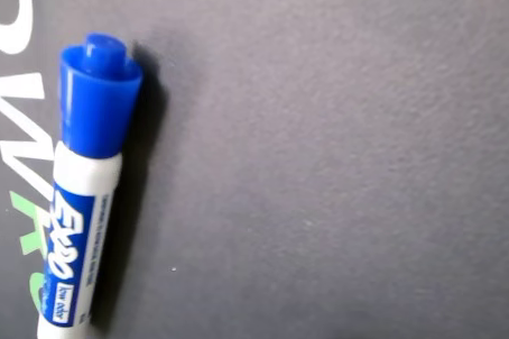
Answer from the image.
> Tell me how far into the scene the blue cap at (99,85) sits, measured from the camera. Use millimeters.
87 mm
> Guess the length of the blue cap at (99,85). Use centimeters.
3.0 cm
